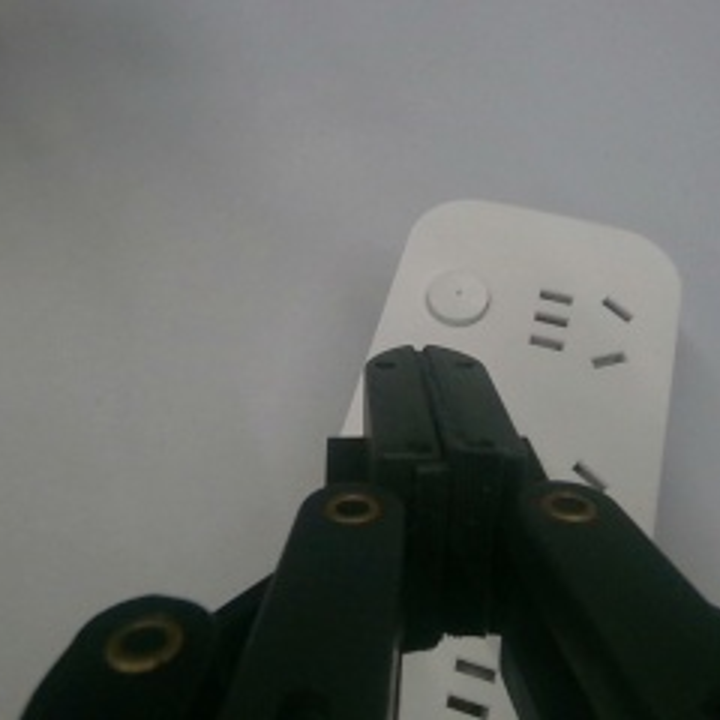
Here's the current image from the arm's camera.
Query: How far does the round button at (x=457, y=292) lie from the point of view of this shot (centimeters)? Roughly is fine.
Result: 16 centimeters.
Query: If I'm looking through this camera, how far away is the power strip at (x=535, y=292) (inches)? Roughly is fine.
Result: 6 inches.
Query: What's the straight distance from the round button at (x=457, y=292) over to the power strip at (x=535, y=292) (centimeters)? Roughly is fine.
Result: 2 centimeters.
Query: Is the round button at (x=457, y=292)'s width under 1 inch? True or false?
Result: True.
